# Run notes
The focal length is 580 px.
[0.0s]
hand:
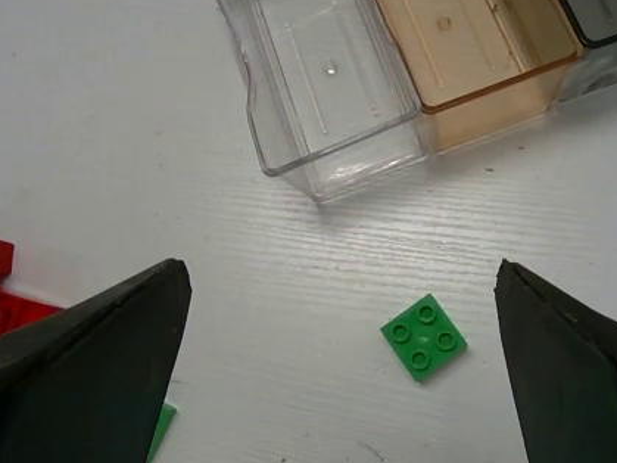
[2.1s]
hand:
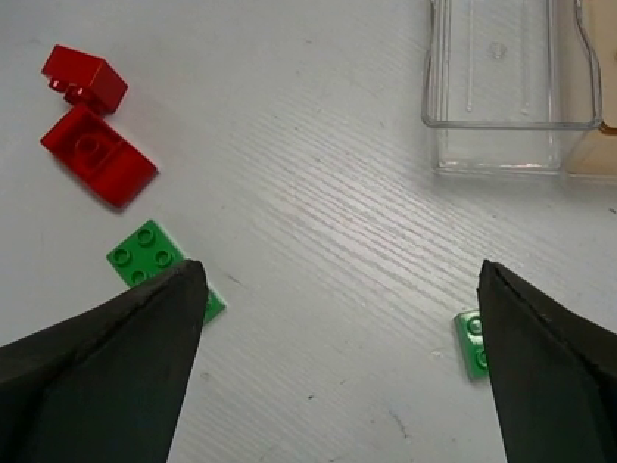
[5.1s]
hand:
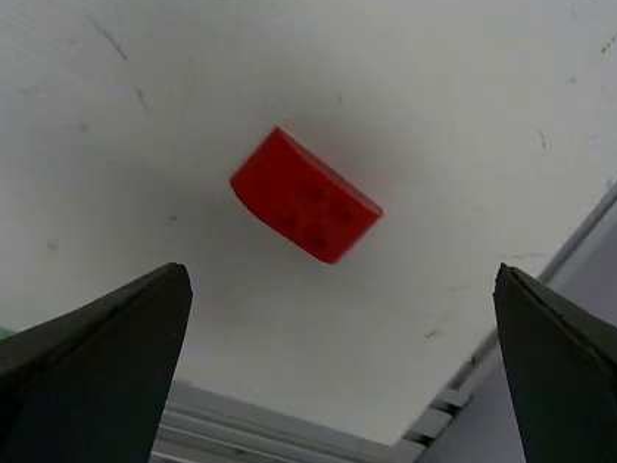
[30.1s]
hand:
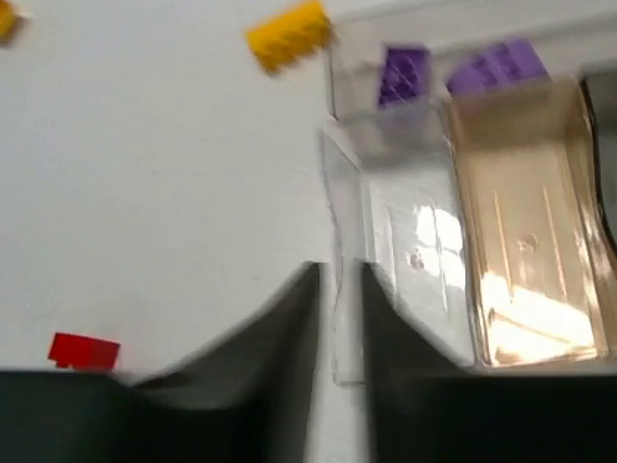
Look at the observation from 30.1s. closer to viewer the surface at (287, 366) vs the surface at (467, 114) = The surface at (287, 366)
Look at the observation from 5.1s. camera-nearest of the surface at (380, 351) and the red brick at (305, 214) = The red brick at (305, 214)
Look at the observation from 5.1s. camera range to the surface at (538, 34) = 23.3 cm
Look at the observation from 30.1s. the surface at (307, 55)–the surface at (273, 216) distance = 13.4 cm
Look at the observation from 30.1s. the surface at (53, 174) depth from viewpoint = 50.3 cm
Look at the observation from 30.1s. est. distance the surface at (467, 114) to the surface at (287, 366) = 30.3 cm
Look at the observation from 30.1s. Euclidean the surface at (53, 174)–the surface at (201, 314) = 19.1 cm
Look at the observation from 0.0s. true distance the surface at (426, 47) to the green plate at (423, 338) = 17.2 cm
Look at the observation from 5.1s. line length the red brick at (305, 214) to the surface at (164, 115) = 6.9 cm
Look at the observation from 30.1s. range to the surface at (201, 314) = 42.3 cm
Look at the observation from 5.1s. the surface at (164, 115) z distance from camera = 23.4 cm
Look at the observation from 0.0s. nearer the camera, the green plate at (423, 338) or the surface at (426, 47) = The green plate at (423, 338)
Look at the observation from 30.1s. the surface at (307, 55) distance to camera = 45.6 cm
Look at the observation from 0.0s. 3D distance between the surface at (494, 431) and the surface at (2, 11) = 42.3 cm
